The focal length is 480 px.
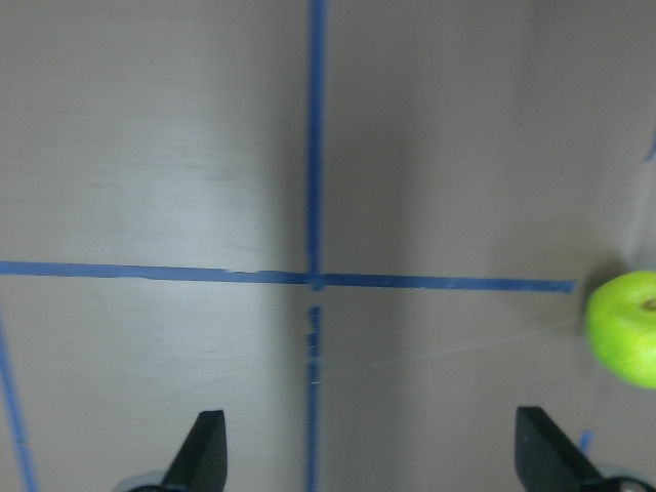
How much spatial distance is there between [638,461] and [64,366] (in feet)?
1.646

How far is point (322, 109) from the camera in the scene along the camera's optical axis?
315 mm

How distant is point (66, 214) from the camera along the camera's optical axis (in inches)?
12.97

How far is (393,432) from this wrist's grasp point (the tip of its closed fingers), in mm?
268

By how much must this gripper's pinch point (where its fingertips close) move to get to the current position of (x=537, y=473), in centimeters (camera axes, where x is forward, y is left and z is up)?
(-3.1, -4.4, -0.4)

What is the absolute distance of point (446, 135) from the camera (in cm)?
32.5

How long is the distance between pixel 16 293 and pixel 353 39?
11.75 inches

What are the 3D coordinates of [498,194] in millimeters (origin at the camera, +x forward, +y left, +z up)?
(341, -120, 38)

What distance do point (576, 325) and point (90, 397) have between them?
393 mm

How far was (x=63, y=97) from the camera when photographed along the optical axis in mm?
304

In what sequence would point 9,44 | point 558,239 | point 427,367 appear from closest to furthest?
1. point 9,44
2. point 558,239
3. point 427,367

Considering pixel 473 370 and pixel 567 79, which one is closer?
pixel 567 79

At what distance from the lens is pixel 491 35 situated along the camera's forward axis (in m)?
0.306

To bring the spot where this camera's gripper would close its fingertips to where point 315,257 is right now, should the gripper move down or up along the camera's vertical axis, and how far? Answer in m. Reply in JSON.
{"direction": "up", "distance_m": 0.050}

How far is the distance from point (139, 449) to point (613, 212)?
42.0 cm

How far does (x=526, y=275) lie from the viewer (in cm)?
36.3

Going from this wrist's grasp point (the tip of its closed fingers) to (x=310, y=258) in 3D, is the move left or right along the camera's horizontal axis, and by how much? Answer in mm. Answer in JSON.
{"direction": "left", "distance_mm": 28}

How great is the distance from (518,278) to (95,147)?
0.316m

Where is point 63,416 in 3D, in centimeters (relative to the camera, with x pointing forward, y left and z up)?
(38.4, 21.7, -13.7)

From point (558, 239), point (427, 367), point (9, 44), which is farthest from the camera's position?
point (427, 367)

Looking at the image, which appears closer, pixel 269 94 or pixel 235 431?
pixel 269 94

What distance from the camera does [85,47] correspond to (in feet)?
0.970

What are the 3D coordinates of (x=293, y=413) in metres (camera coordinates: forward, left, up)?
(0.394, 0.031, -0.137)

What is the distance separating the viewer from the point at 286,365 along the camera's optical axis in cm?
37.9

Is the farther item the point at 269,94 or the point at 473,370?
the point at 473,370

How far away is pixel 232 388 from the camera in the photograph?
38.3cm

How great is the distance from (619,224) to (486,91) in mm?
146
